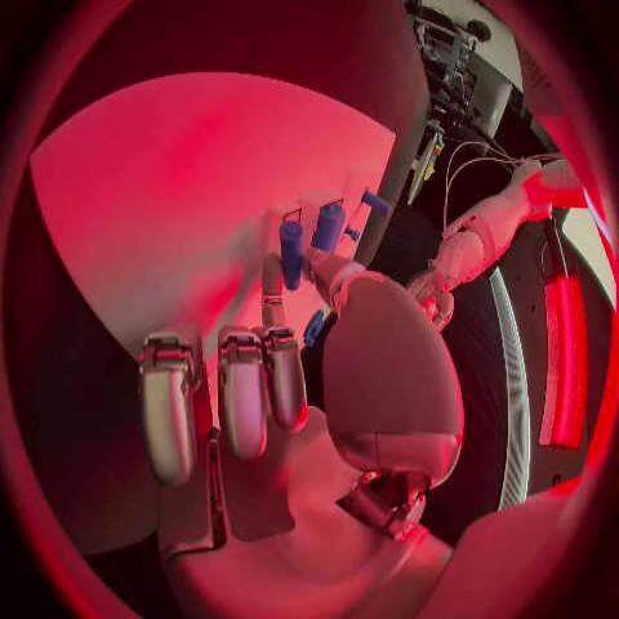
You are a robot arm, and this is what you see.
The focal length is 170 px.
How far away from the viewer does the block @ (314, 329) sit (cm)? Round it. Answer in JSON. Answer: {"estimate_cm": 36}
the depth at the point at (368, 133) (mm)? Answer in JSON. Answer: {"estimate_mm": 153}
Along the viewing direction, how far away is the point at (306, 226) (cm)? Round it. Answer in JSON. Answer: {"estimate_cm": 13}
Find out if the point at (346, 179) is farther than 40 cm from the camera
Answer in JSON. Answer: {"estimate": false}
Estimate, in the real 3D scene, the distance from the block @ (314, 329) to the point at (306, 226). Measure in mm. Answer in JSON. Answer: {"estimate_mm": 247}
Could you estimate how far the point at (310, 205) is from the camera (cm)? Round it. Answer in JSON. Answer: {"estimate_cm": 12}
